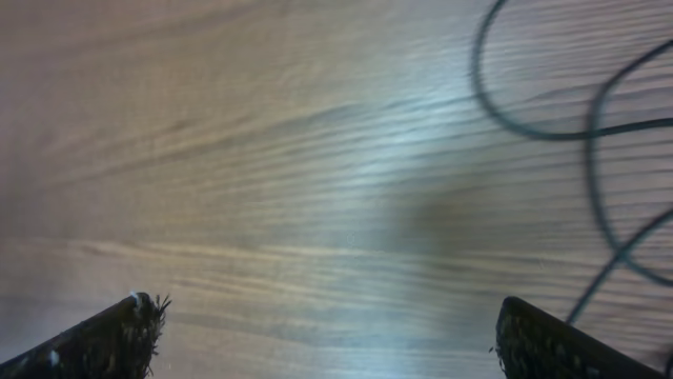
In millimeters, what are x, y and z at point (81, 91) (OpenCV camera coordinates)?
(-267, -102, 357)

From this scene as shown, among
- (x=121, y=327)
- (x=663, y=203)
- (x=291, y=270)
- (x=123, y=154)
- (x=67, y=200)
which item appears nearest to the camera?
(x=121, y=327)

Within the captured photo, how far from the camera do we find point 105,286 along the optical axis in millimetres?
374

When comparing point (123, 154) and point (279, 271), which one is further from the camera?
point (123, 154)

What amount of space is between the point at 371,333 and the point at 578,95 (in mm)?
238

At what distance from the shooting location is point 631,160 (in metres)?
0.226

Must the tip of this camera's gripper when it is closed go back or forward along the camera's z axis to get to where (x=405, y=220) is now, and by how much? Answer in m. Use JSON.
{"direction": "forward", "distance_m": 0.178}

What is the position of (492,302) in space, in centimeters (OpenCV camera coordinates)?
(12.2, 8.8, 25.9)

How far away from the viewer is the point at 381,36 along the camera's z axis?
0.868ft

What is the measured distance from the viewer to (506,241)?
253 millimetres

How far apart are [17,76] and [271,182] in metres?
0.335

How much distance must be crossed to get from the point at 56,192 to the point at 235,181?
0.233 metres

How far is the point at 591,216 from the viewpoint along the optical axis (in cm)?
23.5

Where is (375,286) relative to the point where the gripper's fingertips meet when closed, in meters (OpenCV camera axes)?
(0.036, 0.048, 0.190)

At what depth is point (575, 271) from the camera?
9.49 inches

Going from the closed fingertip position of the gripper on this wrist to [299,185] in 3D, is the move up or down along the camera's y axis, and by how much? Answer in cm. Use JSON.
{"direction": "up", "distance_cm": 3.7}

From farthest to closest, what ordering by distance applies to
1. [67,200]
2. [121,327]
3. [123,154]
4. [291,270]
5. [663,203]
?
[67,200]
[123,154]
[291,270]
[663,203]
[121,327]

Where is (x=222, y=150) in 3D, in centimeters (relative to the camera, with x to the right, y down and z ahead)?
(-10.3, -3.5, 31.5)

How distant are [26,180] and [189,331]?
26.6 centimetres

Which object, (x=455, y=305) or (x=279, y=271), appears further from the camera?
(x=279, y=271)

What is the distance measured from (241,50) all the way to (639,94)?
299 mm

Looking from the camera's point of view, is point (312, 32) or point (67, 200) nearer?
point (312, 32)

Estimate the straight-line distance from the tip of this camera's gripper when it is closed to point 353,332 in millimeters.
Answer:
220

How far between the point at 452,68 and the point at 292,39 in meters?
0.132

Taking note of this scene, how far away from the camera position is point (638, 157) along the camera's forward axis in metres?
0.224

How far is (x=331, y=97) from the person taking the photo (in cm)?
28.1

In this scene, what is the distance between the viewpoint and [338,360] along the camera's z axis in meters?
0.302
